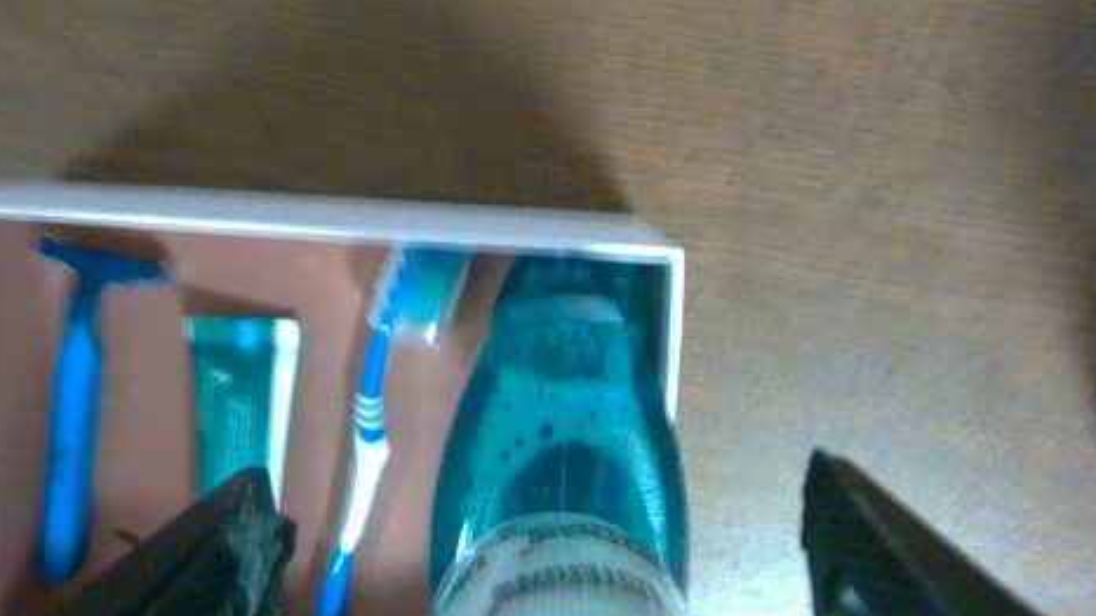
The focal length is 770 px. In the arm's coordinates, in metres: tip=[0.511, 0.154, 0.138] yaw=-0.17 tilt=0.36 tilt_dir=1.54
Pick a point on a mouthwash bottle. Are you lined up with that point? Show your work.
Mouthwash bottle: pixel (558, 516)
Going straight down, the gripper lands at: (506, 510)
Offset right in the image ≈ 0.007 m
Offset up in the image ≈ 0.002 m
Image right, in the arm's axes = (cos(yaw), sin(yaw)) = (cos(-0.17), sin(-0.17)) = (0.986, -0.169)
Image up, in the arm's axes = (-sin(yaw), cos(yaw)) = (0.169, 0.986)
Move = offset right × image right + offset up × image up = 0.007 × (0.986, -0.169) + 0.002 × (0.169, 0.986) = (0.007, 0.001) m
Goal = tip + move = (0.511, 0.154) + (0.007, 0.001) = (0.518, 0.155) m
Length of the move = √(0.007² + 0.001²) = 0.007 m
Lined up (within 0.02 m)? 0.007 < 0.02, so yes
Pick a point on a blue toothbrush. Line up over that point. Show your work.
Blue toothbrush: pixel (424, 276)
Going straight down, the gripper lands at: (506, 510)
Offset right in the image ≈ -0.033 m
Offset up in the image ≈ 0.012 m
Image right, in the arm's axes = (cos(yaw), sin(yaw)) = (cos(-0.17), sin(-0.17)) = (0.986, -0.169)
Image up, in the arm's axes = (-sin(yaw), cos(yaw)) = (0.169, 0.986)
Move = offset right × image right + offset up × image up = -0.033 × (0.986, -0.169) + 0.012 × (0.169, 0.986) = (-0.031, 0.017) m
Goal = tip + move = (0.511, 0.154) + (-0.031, 0.017) = (0.480, 0.171) m
Length of the move = √((-0.031)² + 0.017²) = 0.035 m
Already lined up (within 0.02 m)? 0.035 ≥ 0.02, so no
